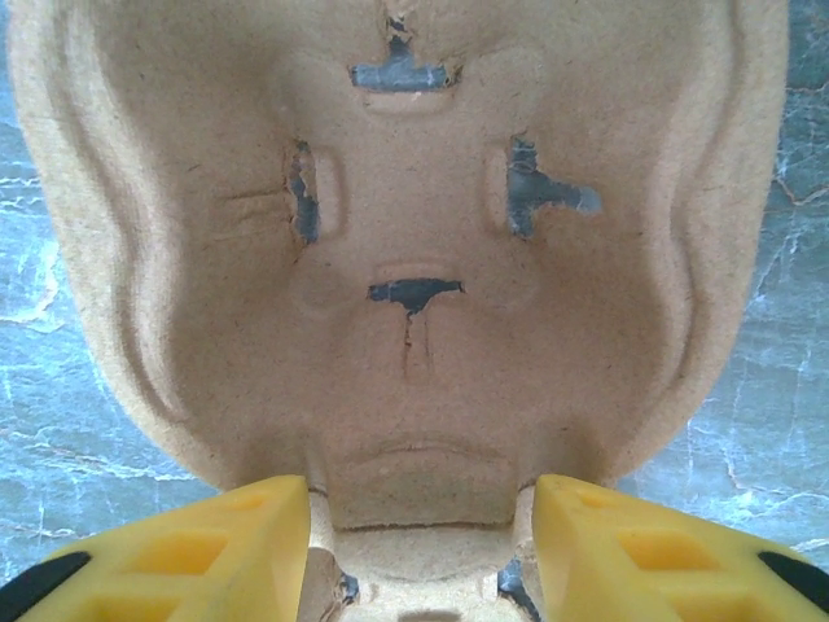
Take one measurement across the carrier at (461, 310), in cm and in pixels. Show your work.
True size ≈ 10.8 cm
Endpoints: (79, 310), (742, 310)
Size in the image = 742 − 79 = 663 px
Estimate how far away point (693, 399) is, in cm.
8.9
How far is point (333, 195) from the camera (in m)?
0.111
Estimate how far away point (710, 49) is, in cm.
7.2
